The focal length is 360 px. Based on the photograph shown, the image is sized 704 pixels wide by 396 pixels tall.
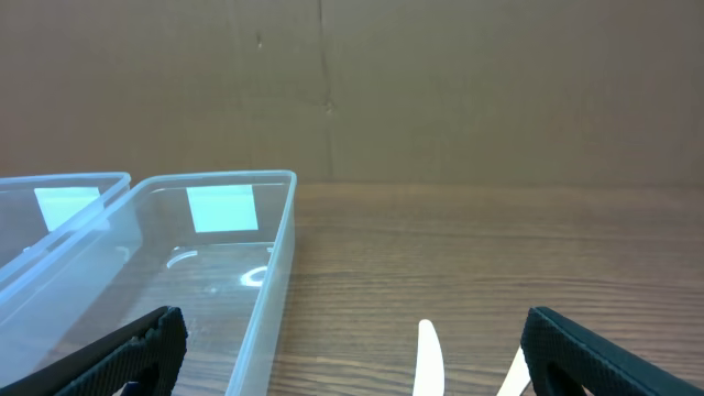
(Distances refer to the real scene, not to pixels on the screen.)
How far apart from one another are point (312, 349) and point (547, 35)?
51.7 cm

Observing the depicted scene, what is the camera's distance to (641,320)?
327 millimetres

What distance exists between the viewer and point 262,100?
1.958 feet

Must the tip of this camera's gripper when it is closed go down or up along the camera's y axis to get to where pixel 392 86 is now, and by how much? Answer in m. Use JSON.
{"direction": "up", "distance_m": 0.208}

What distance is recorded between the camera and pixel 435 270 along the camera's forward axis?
0.409 m

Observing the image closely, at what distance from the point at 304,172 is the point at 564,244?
1.372ft

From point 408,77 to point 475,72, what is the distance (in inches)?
3.95

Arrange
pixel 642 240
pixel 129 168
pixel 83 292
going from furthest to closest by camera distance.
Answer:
1. pixel 129 168
2. pixel 642 240
3. pixel 83 292

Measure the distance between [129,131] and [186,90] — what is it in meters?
0.150

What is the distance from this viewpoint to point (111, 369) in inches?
2.68

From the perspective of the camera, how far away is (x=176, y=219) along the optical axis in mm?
451

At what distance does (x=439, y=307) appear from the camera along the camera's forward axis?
356mm

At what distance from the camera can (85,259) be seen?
13.83 inches

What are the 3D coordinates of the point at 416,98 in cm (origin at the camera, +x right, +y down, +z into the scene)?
(10.7, -15.5, 56.5)

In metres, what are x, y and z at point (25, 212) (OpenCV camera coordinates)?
(-0.421, 0.021, 0.460)

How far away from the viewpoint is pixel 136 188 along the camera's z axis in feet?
1.338

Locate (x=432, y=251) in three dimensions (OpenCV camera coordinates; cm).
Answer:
(10.4, 6.8, 44.2)

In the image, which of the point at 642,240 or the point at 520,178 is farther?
the point at 520,178

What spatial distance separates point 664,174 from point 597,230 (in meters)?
0.220

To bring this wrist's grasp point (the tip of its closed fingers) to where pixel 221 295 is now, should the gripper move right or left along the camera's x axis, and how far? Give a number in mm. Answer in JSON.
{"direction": "left", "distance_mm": 137}

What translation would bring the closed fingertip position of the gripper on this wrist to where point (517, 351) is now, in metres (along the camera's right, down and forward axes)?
(0.145, 0.098, 0.209)

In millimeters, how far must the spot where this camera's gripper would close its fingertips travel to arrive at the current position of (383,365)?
231

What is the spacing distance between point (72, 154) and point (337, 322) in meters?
0.668

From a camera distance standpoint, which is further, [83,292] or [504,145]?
[504,145]

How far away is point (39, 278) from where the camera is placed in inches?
11.31

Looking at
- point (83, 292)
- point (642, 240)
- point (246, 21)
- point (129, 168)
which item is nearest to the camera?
point (83, 292)
